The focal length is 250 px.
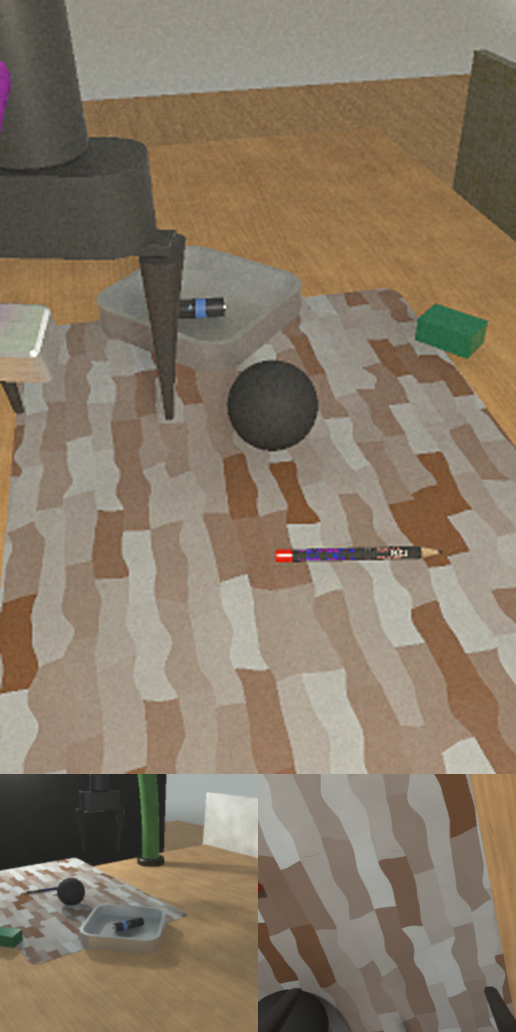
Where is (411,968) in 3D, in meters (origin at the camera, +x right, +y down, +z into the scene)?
(0.022, 0.059, 0.225)

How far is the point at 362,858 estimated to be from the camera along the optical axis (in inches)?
7.64

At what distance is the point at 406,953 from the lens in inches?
8.66

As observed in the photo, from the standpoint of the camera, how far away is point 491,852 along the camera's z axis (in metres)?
0.181

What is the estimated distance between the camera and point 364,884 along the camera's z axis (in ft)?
0.661

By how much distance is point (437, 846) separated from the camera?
0.184m

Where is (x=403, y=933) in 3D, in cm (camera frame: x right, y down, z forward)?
(1.4, 2.6, 21.3)

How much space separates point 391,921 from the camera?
0.210 meters

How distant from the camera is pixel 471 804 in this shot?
17.1cm

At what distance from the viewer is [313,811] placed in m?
0.186

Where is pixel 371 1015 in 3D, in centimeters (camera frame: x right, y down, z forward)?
(-1.4, 11.1, 25.0)

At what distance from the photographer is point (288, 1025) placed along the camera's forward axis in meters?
0.195
